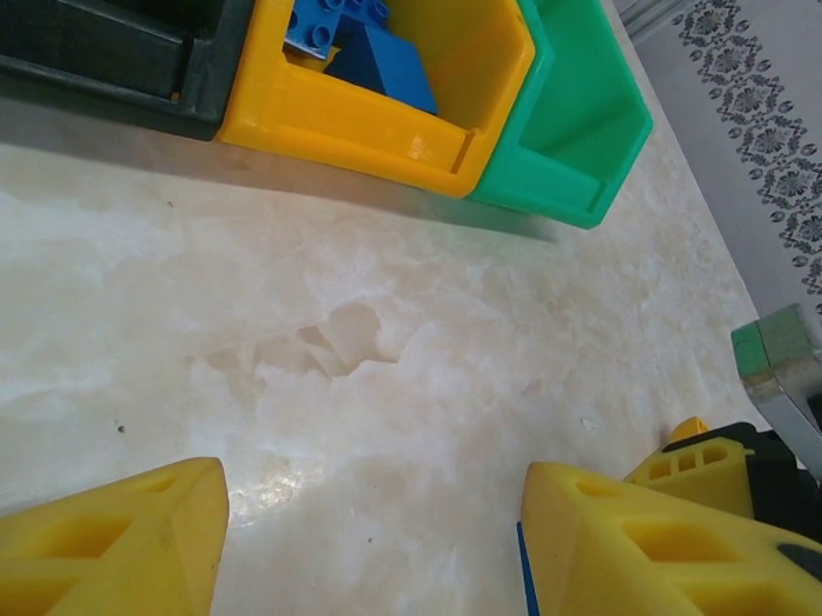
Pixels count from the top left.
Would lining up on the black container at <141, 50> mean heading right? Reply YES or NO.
NO
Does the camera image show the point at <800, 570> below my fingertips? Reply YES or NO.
YES
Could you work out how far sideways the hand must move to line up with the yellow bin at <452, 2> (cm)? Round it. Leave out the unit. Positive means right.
+3
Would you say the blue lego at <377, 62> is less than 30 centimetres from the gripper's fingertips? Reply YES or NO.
YES
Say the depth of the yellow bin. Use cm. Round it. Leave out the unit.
24
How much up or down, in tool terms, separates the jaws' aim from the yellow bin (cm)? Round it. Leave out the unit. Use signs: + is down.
-8
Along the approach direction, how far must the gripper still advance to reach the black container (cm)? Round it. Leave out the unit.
9
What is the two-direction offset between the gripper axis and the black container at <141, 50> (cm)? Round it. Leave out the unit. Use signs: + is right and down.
(-6, -7)
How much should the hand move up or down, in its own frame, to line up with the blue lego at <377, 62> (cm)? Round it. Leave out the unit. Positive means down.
-6
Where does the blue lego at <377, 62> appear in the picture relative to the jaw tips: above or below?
above
